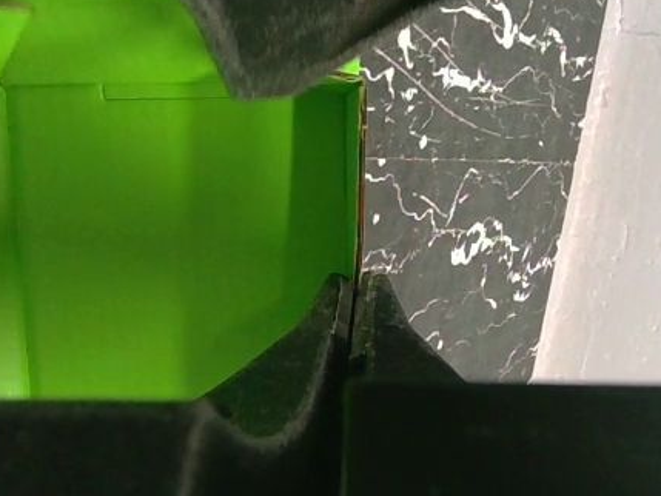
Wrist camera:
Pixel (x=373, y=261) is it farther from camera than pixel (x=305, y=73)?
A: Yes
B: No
A
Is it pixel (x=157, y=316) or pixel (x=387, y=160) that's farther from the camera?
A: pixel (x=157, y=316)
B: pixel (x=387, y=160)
B
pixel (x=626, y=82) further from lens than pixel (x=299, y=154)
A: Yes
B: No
A
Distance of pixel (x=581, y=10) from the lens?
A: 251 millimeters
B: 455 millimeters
B
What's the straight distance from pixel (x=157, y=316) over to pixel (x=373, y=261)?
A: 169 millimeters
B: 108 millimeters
A
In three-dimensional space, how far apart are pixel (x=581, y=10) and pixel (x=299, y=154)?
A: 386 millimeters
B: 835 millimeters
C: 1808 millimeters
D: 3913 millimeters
A
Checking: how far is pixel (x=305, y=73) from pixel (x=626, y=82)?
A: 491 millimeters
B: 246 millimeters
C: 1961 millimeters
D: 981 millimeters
A
